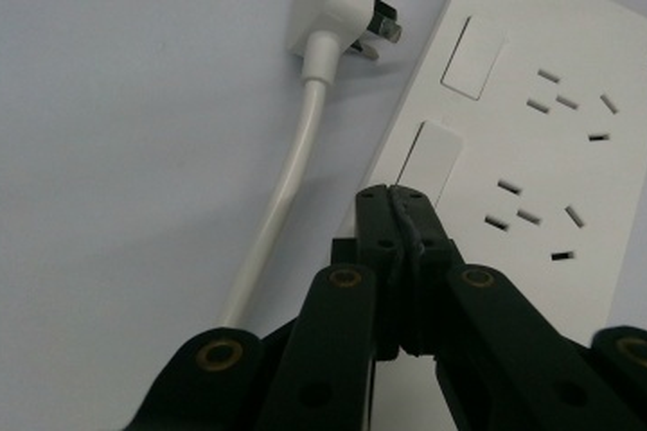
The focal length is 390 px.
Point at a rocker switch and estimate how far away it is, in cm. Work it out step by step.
Pixel: (434, 160)
Edges: (410, 153), (451, 171)
Size in pixels = √((451 − 410)² + (171 − 153)²) = 45 px
Actual size ≈ 1.4 cm
Distance = focal length × actual size / size in pixels = 390 × 1.4 / 45 = 12.1 cm
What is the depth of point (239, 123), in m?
0.141
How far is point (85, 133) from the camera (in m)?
0.133
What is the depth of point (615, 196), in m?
0.128
